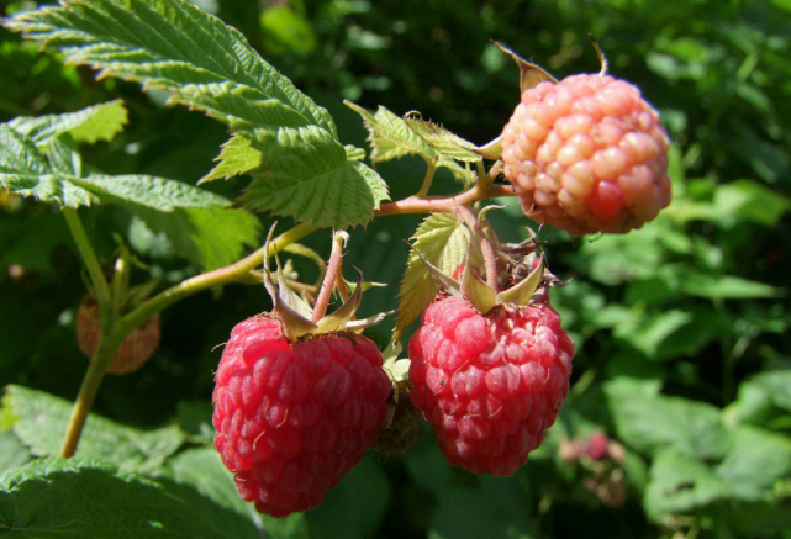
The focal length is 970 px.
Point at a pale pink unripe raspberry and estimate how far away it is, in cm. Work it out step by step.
Position in the image: (588, 156)
Endpoints: (513, 112), (669, 202)
Apparent span = sqrt((669 - 513)^2 + (202 - 112)^2) = 180 px
Real span: about 2.0 cm
Depth = focal length * real span / apparent span = 970 * 2.0 / 180 = 10.8 cm
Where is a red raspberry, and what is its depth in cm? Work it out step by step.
Position in the image: (295, 412)
Endpoints: (258, 508), (325, 333)
Apparent span = sqrt((325 - 258)^2 + (508 - 333)^2) = 187 px
Real span: about 2.2 cm
Depth = focal length * real span / apparent span = 970 * 2.2 / 187 = 11.4 cm
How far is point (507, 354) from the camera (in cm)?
11.4
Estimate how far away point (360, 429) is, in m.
0.11
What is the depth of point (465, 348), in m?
0.11
